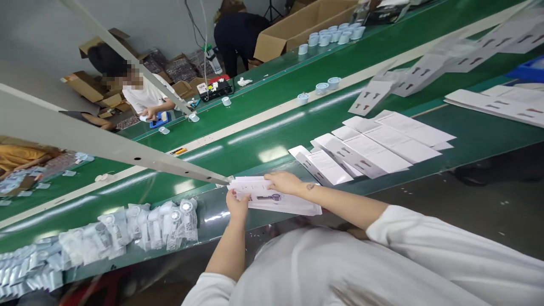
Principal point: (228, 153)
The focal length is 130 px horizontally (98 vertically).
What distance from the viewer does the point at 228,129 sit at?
808 millimetres

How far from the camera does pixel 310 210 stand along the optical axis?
19.34 inches

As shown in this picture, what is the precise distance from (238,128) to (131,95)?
3.227 ft

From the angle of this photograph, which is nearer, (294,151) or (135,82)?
(294,151)

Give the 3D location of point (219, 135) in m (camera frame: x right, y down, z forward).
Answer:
(-0.056, -0.148, 0.826)

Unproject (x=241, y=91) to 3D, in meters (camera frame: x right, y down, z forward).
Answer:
(0.094, -0.567, 0.922)

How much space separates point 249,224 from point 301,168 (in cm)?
69.0

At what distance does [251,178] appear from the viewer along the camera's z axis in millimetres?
559

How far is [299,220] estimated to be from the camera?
38.71 inches

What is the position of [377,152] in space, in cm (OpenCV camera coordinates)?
(44.9, -0.5, 40.2)

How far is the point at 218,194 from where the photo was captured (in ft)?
2.158

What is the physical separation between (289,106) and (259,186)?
2.035ft

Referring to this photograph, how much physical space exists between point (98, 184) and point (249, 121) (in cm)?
120.6

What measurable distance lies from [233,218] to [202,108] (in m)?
0.961

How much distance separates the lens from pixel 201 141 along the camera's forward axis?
33.20 inches

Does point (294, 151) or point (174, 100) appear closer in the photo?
point (294, 151)

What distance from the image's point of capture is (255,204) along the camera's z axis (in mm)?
547

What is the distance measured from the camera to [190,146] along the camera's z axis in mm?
853

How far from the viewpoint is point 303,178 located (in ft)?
1.855

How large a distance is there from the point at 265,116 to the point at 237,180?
1.660 ft
